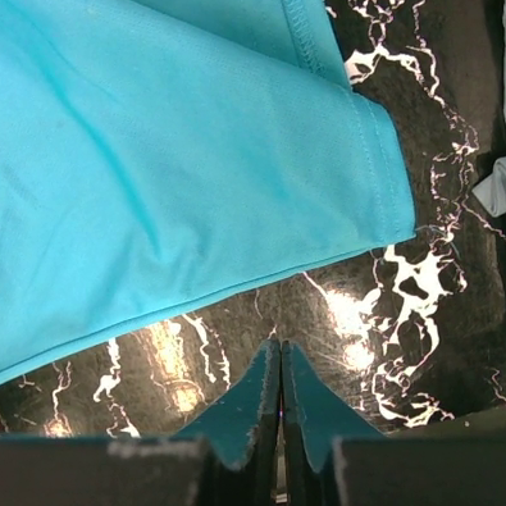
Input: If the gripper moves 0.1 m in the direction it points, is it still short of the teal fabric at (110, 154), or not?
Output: yes
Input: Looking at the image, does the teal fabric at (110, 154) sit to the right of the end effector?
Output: no
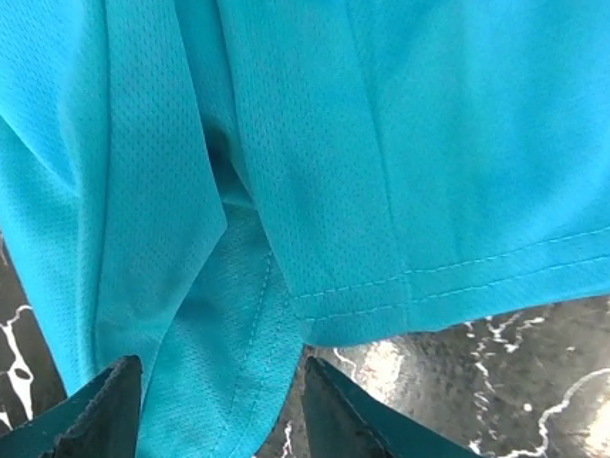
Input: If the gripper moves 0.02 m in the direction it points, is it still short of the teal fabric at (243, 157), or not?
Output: yes
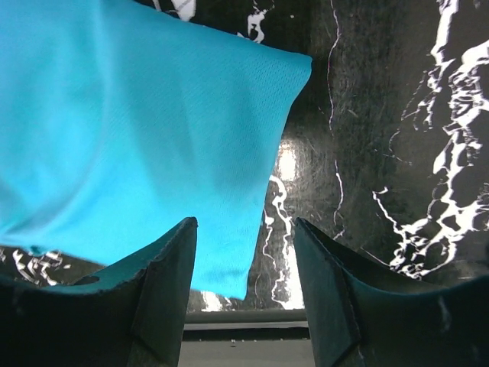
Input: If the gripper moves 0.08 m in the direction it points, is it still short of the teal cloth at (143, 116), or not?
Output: no
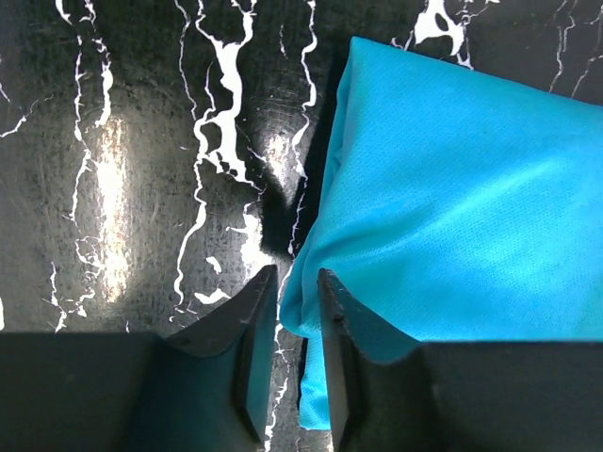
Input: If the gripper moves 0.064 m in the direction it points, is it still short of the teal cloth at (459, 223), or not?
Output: no
